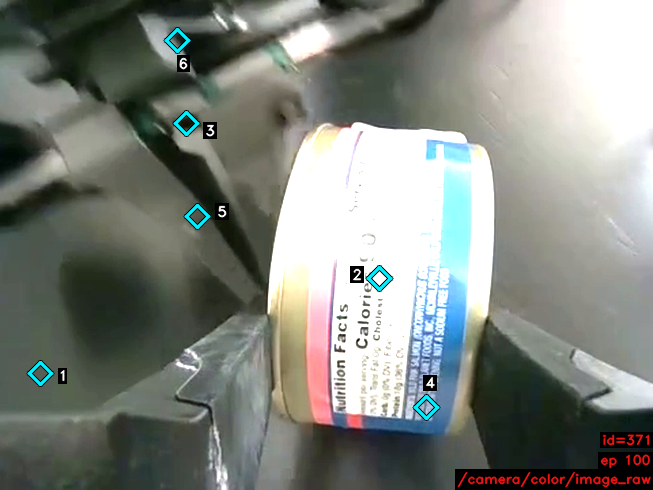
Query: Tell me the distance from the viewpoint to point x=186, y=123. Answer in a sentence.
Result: Relative to the camera, point x=186, y=123 sits at a depth of 122 millimetres.
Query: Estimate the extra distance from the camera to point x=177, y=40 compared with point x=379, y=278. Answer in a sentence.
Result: Point x=177, y=40 sits deeper in the scene than point x=379, y=278, by 31 millimetres.
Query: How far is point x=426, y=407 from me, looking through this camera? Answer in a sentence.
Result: The camera is separated from point x=426, y=407 by 94 millimetres.
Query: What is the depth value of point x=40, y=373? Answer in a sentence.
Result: Point x=40, y=373 is at a depth of 160 millimetres.
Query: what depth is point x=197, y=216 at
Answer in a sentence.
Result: From the viewpoint of this photo, point x=197, y=216 is 133 millimetres away.
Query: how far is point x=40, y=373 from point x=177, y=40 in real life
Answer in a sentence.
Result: As the crow flies, point x=177, y=40 to point x=40, y=373 is 127 millimetres.
